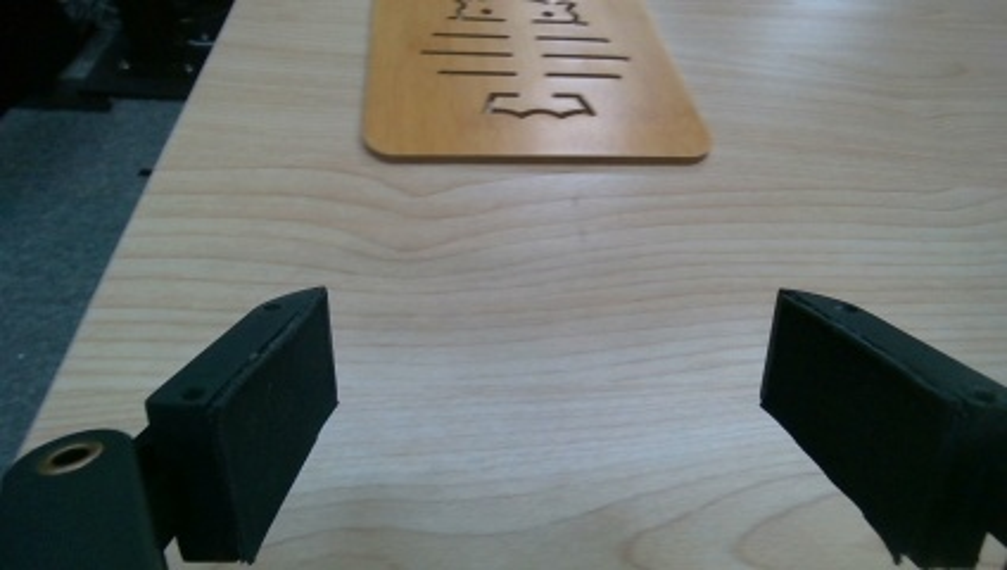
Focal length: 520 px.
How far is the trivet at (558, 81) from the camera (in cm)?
23.2
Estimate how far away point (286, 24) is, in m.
0.240
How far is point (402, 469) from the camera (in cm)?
13.1
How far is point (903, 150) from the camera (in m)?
0.229
